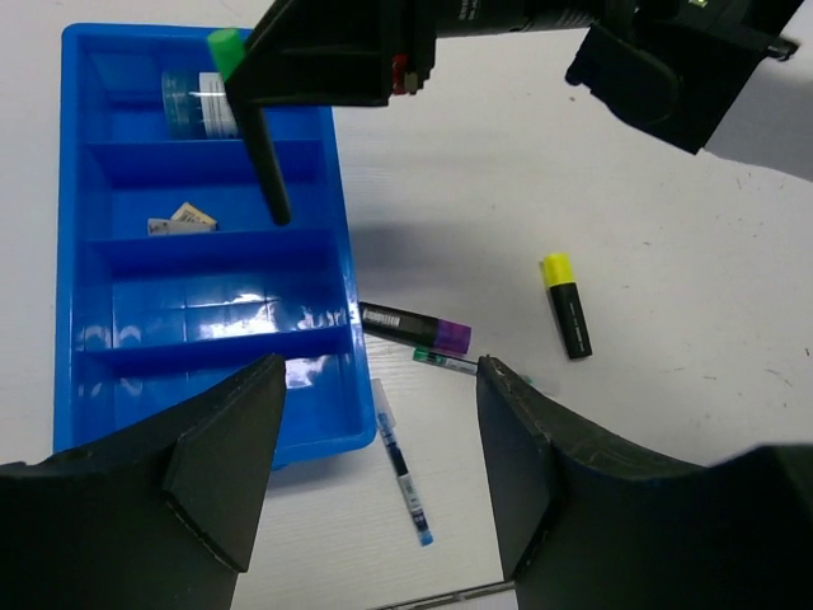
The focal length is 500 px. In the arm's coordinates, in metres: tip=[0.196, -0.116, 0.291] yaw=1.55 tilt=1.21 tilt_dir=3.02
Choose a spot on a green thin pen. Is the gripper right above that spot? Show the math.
Green thin pen: at (464, 365)
Going straight down, the gripper lands at: (308, 434)
Error right in the picture ≈ 0.135 m
Error up in the picture ≈ 0.062 m
Picture right, in the arm's axes = (cos(yaw), sin(yaw)) = (cos(1.55), sin(1.55)) = (0.021, 1.000)
Picture up, in the arm's axes = (-sin(yaw), cos(yaw)) = (-1.000, 0.021)
Move = error right · picture right + error up · picture up = 0.135 · (0.021, 1.000) + 0.062 · (-1.000, 0.021) = (-0.059, 0.136) m
Target = tip + move = (0.196, -0.116) + (-0.059, 0.136) = (0.137, 0.020) m
Distance to move = √((-0.059)² + 0.136²) = 0.148 m
Lined up (within 0.02 m)? 0.148 ≥ 0.02, so no
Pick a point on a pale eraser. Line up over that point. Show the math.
Pale eraser: at (181, 214)
Going straight down, the gripper lands at: (308, 434)
Error right in the picture ≈ -0.120 m
Error up in the picture ≈ 0.178 m
Picture right, in the arm's axes = (cos(yaw), sin(yaw)) = (cos(1.55), sin(1.55)) = (0.021, 1.000)
Picture up, in the arm's axes = (-sin(yaw), cos(yaw)) = (-1.000, 0.021)
Move = error right · picture right + error up · picture up = -0.120 · (0.021, 1.000) + 0.178 · (-1.000, 0.021) = (-0.181, -0.116) m
Target = tip + move = (0.196, -0.116) + (-0.181, -0.116) = (0.015, -0.232) m
Distance to move = √((-0.181)² + (-0.116)²) = 0.215 m
Lined up already (within 0.02 m)? 0.215 ≥ 0.02, so no
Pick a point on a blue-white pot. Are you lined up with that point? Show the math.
Blue-white pot: at (197, 102)
Going straight down, the gripper lands at: (308, 434)
Error right in the picture ≈ -0.110 m
Error up in the picture ≈ 0.256 m
Picture right, in the arm's axes = (cos(yaw), sin(yaw)) = (cos(1.55), sin(1.55)) = (0.021, 1.000)
Picture up, in the arm's axes = (-sin(yaw), cos(yaw)) = (-1.000, 0.021)
Move = error right · picture right + error up · picture up = -0.110 · (0.021, 1.000) + 0.256 · (-1.000, 0.021) = (-0.258, -0.105) m
Target = tip + move = (0.196, -0.116) + (-0.258, -0.105) = (-0.062, -0.221) m
Distance to move = √((-0.258)² + (-0.105)²) = 0.279 m
Lined up (within 0.02 m)? 0.279 ≥ 0.02, so no
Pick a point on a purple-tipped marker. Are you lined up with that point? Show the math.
Purple-tipped marker: at (413, 327)
Going straight down, the gripper lands at: (308, 434)
Error right in the picture ≈ 0.085 m
Error up in the picture ≈ 0.093 m
Picture right, in the arm's axes = (cos(yaw), sin(yaw)) = (cos(1.55), sin(1.55)) = (0.021, 1.000)
Picture up, in the arm's axes = (-sin(yaw), cos(yaw)) = (-1.000, 0.021)
Move = error right · picture right + error up · picture up = 0.085 · (0.021, 1.000) + 0.093 · (-1.000, 0.021) = (-0.091, 0.087) m
Target = tip + move = (0.196, -0.116) + (-0.091, 0.087) = (0.105, -0.029) m
Distance to move = √((-0.091)² + 0.087²) = 0.126 m
Lined up (within 0.02 m)? 0.126 ≥ 0.02, so no
